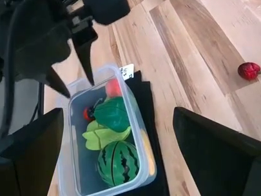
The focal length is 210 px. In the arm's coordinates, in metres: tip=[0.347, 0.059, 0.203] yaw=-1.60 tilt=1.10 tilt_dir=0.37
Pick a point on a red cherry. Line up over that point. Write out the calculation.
Red cherry: at (249, 70)
Where the gripper would land: (216, 175)
Error right in the picture: about 0.075 m
Error up in the picture: about 0.110 m
Picture right, in the arm's axes = (cos(yaw), sin(yaw)) = (cos(-1.60), sin(-1.60)) = (-0.029, -1.000)
Picture up, in the arm's axes = (-sin(yaw), cos(yaw)) = (1.000, -0.029)
Move = error right * picture right + error up * picture up = 0.075 * (-0.029, -1.000) + 0.110 * (1.000, -0.029) = (0.108, -0.078) m
New position = tip + move = (0.347, 0.059) + (0.108, -0.078) = (0.455, -0.019) m
Length of the move = sqrt(0.108^2 + (-0.078)^2) = 0.133 m
Already lined up (within 0.02 m)? 0.133 >= 0.02, so no
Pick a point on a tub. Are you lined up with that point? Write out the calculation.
Tub: at (68, 157)
Where the gripper would land: (216, 175)
Error right in the picture: about -0.183 m
Error up in the picture: about 0.036 m
Picture right, in the arm's axes = (cos(yaw), sin(yaw)) = (cos(-1.60), sin(-1.60)) = (-0.029, -1.000)
Picture up, in the arm's axes = (-sin(yaw), cos(yaw)) = (1.000, -0.029)
Move = error right * picture right + error up * picture up = -0.183 * (-0.029, -1.000) + 0.036 * (1.000, -0.029) = (0.041, 0.182) m
New position = tip + move = (0.347, 0.059) + (0.041, 0.182) = (0.388, 0.241) m
Length of the move = sqrt(0.041^2 + 0.182^2) = 0.187 m
Lined up (within 0.02 m)? 0.187 >= 0.02, so no
